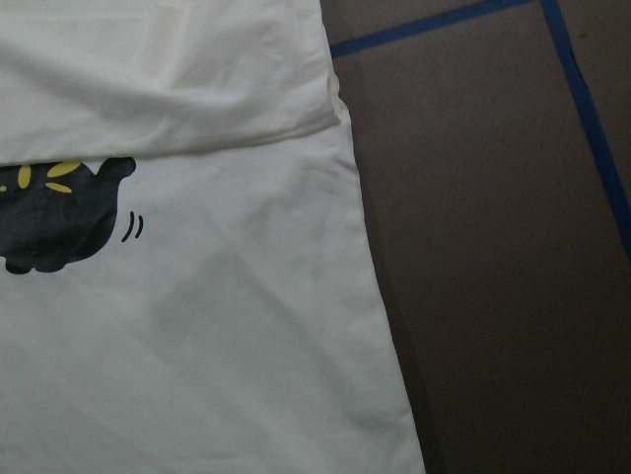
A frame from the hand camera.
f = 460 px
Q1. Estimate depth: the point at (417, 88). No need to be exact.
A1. roughly 11 in

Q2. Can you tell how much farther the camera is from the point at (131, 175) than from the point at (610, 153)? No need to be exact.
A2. roughly 2 in

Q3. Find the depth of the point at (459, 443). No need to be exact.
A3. roughly 10 in

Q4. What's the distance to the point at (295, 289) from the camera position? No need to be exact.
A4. roughly 11 in

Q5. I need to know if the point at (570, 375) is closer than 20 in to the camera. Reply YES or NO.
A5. YES

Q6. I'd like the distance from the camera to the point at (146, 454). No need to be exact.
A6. roughly 11 in

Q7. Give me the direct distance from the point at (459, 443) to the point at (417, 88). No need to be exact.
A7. roughly 8 in

